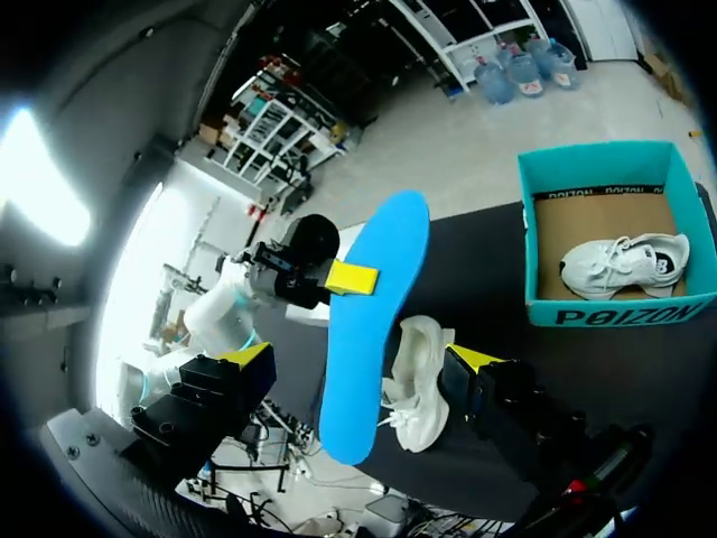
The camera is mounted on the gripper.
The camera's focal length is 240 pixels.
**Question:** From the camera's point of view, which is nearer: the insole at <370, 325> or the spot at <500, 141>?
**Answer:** The insole at <370, 325>.

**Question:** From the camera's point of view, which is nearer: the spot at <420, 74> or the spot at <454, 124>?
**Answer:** The spot at <454, 124>.

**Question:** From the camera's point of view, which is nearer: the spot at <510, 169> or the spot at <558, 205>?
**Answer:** The spot at <558, 205>.

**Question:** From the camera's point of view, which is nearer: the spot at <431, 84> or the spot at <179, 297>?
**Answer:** The spot at <431, 84>.

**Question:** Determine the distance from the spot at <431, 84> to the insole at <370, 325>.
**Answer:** Around 3.60 meters.

